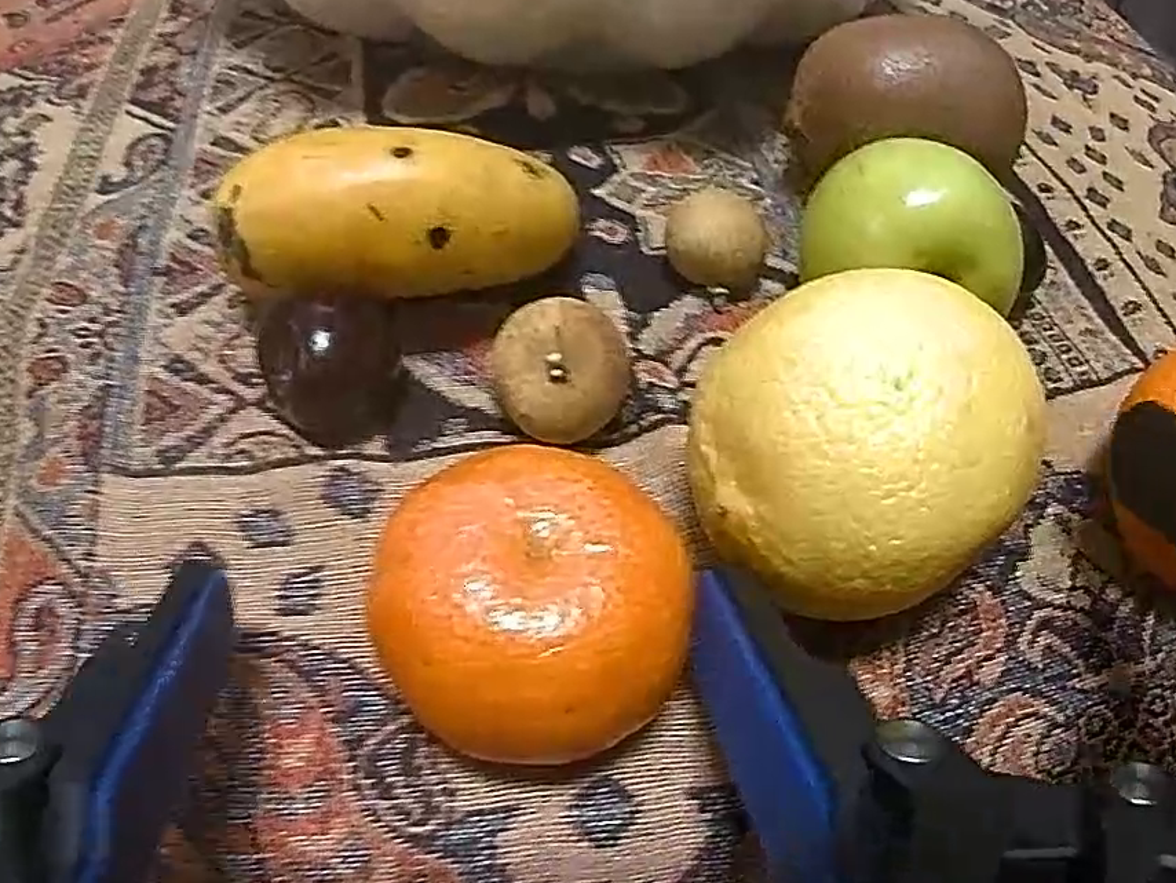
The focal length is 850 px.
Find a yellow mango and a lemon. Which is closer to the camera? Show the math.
Yellow mango: pixel (373, 212), depth ≈ 15.1 cm
Lemon: pixel (864, 442), depth ≈ 9.9 cm
Depths: 9.9 < 15.1
Answer: lemon
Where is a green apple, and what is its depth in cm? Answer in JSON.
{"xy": [924, 207], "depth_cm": 13.9}
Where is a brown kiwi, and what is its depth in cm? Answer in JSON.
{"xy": [879, 76], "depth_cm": 16.9}
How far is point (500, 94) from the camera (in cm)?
23.9
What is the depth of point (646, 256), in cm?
19.0
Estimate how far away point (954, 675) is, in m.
0.12
